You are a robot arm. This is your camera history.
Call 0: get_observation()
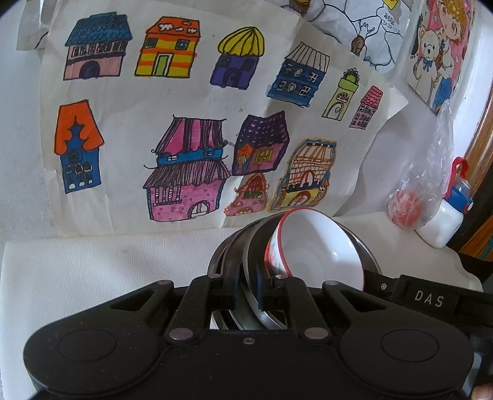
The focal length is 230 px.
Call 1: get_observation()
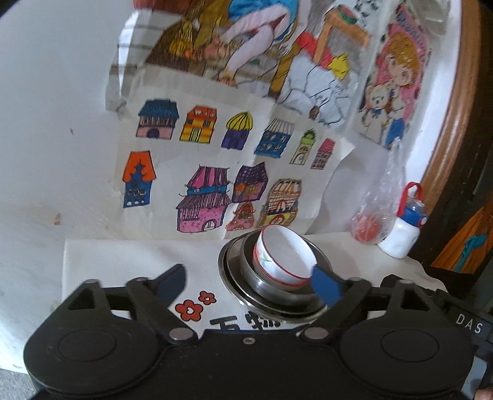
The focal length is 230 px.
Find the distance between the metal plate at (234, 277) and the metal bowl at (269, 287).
~0.046 meters

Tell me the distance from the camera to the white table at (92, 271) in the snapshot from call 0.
0.162 meters from the camera.

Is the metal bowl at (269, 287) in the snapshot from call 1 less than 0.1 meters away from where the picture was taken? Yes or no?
No

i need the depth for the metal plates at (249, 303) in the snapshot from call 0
It's about 0.134 meters away.

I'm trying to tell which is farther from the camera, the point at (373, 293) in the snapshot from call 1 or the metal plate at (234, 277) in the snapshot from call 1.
That would be the metal plate at (234, 277) in the snapshot from call 1.

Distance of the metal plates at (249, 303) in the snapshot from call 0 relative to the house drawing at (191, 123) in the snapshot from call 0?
It comes to 0.138 meters.

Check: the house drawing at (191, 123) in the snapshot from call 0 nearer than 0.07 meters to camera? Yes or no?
No

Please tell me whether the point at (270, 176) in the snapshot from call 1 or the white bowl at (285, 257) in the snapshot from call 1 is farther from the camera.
My answer is the point at (270, 176) in the snapshot from call 1.

